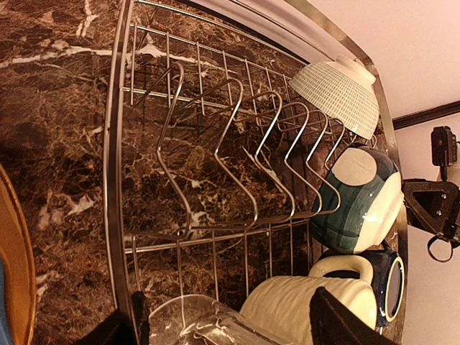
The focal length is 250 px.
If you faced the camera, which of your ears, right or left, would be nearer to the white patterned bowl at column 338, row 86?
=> left
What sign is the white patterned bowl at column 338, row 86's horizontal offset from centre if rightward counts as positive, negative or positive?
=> positive
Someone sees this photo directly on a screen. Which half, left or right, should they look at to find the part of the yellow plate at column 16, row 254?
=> left
